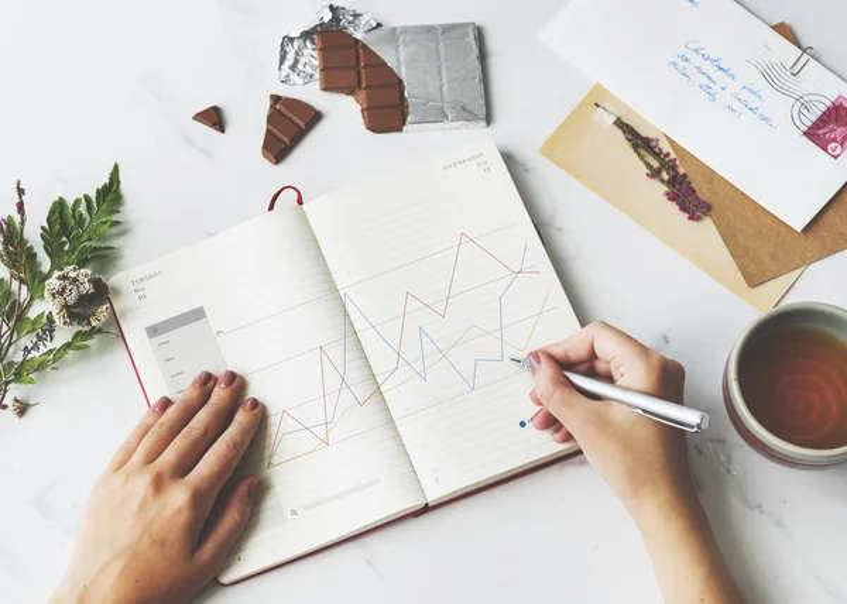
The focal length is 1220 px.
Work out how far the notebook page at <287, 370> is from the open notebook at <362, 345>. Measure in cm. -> 5.3 cm
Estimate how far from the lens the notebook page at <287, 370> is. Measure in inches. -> 32.2 in
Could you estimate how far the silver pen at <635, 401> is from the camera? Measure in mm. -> 741 mm
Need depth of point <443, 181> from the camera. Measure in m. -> 0.850 m
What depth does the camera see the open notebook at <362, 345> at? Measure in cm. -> 82.4 cm
